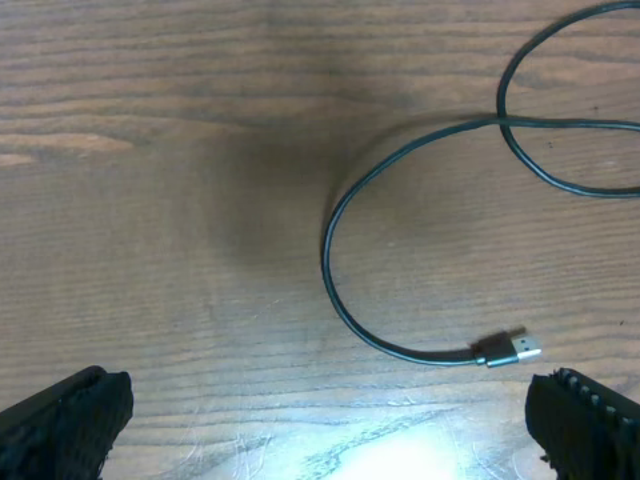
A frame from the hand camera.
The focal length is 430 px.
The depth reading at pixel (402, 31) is 274 mm.
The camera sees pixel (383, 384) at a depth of 248 mm.
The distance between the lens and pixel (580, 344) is 248 mm.
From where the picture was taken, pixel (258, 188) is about 264 mm away.
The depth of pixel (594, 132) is 263 mm.
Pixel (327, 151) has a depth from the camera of 266 mm.
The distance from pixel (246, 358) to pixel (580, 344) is 196 mm.
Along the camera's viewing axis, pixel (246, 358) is 253 mm out.
